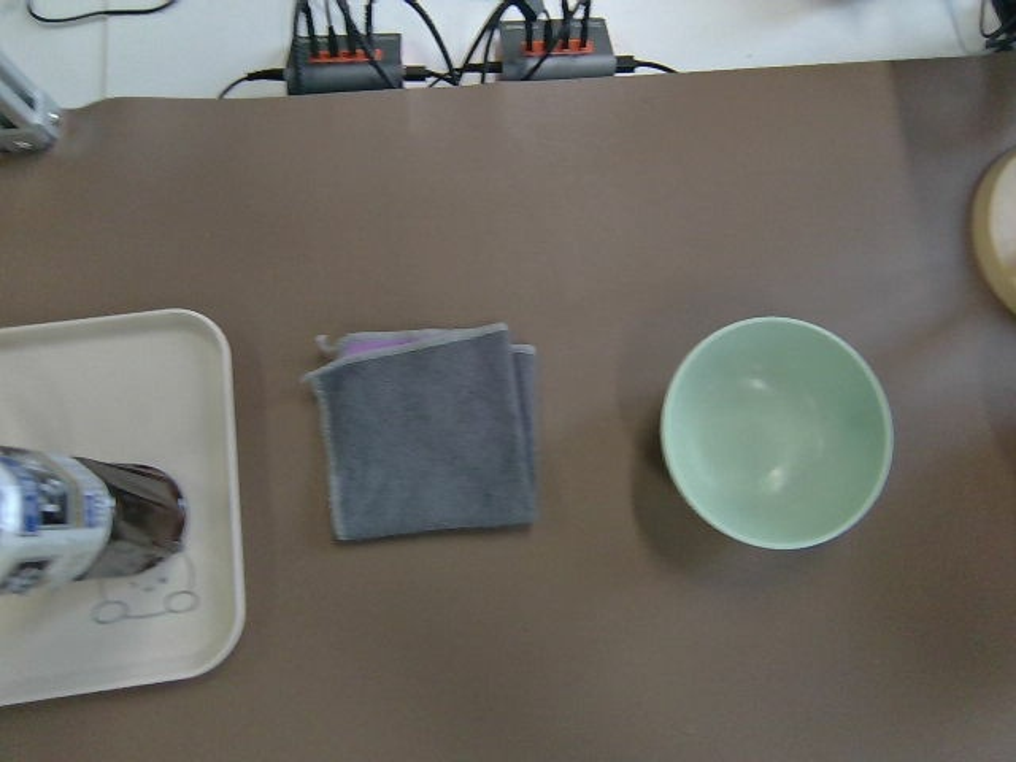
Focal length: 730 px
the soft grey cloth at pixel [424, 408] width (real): 13.3 centimetres
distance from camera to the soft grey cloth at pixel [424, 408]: 46.4 centimetres
